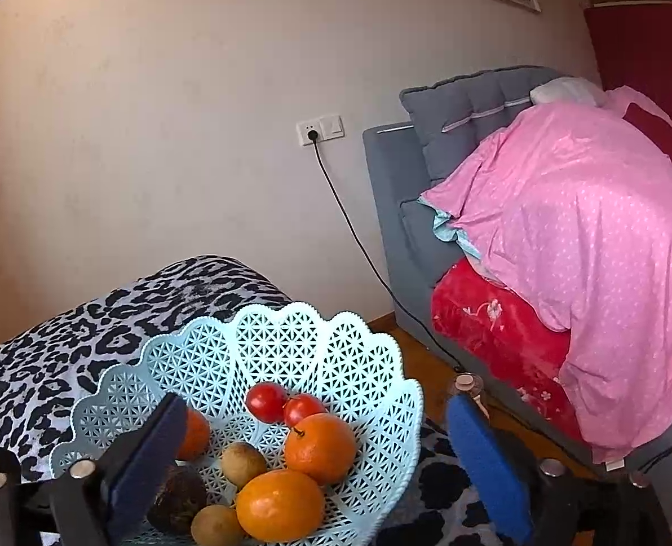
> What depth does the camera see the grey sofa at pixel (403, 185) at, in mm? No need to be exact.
It's 1255 mm away.
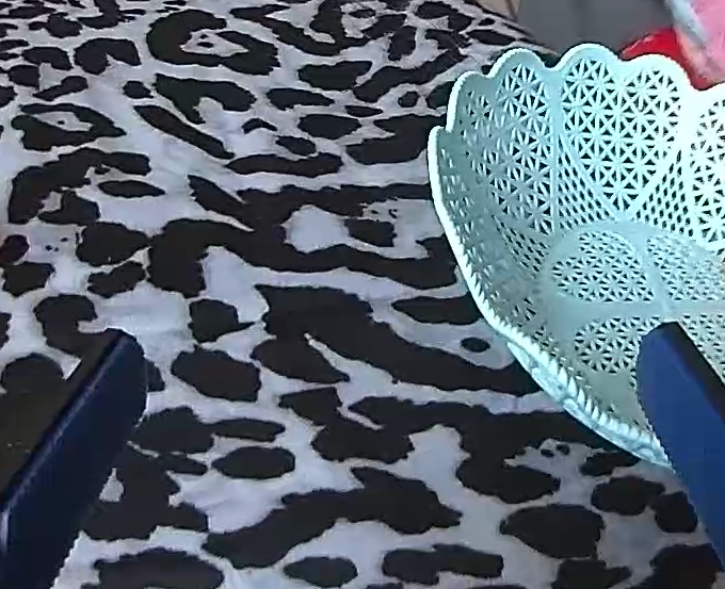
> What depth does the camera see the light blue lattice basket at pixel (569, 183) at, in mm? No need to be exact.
It's 274 mm away.
